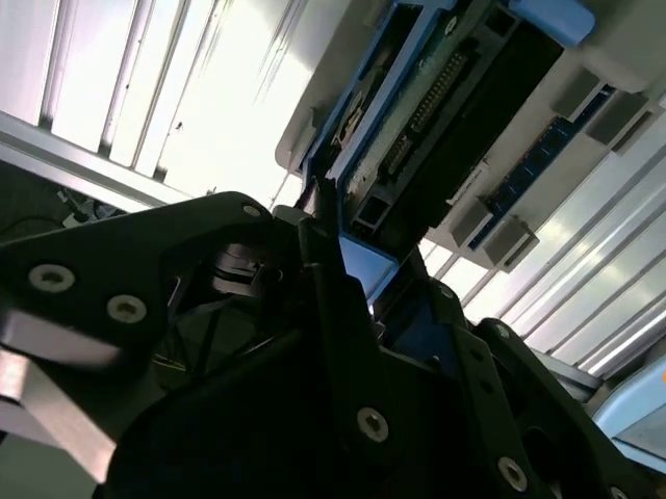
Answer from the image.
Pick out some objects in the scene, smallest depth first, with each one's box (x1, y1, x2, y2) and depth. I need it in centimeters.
light blue plastic part: [339, 234, 400, 304], 12.2 cm
light blue plastic part: [593, 357, 666, 473], 40.1 cm

